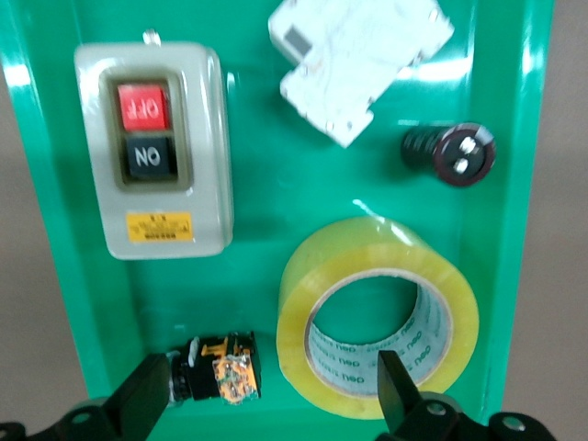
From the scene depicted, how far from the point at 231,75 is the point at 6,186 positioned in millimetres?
148

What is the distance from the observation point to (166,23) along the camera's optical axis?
18.6cm

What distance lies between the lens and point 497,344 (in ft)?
0.723

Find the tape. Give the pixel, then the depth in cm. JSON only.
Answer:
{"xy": [312, 304], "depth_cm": 18.6}

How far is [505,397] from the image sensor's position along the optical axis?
0.266 m

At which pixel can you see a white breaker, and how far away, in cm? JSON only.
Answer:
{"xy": [354, 60], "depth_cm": 16.4}

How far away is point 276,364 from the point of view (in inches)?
9.85

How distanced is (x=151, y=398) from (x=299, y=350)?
3.27 inches

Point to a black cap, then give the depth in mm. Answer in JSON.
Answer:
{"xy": [455, 154], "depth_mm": 165}

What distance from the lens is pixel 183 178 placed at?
0.161 m

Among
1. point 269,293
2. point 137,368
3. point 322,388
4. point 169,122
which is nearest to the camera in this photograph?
point 137,368

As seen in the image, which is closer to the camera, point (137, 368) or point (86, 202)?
point (137, 368)

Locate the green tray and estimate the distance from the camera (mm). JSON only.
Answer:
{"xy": [277, 193], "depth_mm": 215}

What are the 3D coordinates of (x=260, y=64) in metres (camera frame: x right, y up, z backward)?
(-0.020, 0.087, -0.194)

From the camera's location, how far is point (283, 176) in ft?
0.698

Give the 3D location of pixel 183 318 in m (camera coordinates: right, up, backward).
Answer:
(-0.076, -0.063, -0.238)

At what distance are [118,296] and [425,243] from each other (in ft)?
0.617

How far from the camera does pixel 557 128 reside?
0.692 ft

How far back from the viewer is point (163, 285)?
0.230 meters

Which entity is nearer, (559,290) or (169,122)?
(169,122)

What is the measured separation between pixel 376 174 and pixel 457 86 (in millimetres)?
67
